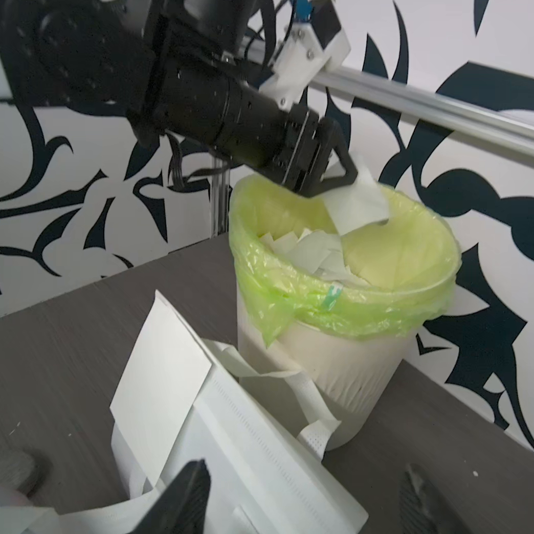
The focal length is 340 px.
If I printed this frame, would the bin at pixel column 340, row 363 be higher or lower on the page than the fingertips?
In the frame, the bin at pixel column 340, row 363 appears higher than the fingertips.

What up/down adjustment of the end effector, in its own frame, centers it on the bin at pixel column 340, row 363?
Move 13.9 cm down.

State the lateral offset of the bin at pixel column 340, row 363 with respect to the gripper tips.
From here, 2.6 cm to the right.

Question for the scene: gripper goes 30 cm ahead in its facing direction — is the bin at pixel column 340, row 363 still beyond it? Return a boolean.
False

